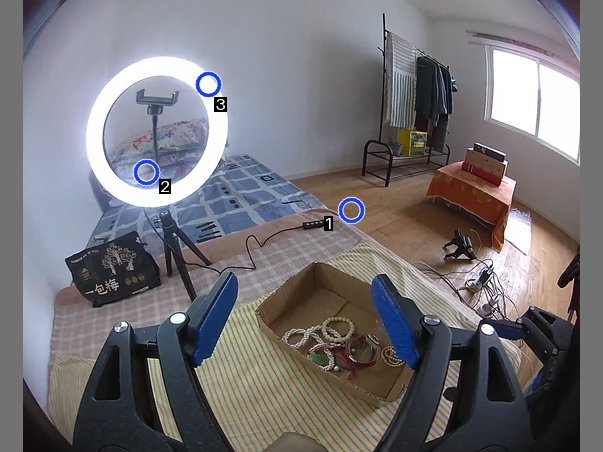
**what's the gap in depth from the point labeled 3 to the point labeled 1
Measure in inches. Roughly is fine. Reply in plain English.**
Estimated 46 in.

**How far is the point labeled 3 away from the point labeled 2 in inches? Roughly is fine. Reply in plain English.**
Just about 34 in.

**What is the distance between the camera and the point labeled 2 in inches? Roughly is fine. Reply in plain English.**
33 in from the camera.

